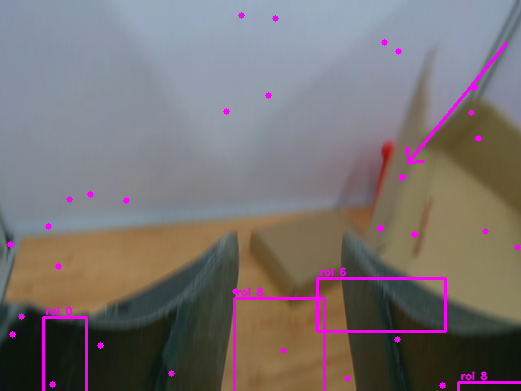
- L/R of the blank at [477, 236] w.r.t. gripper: right
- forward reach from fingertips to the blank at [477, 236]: 4 inches
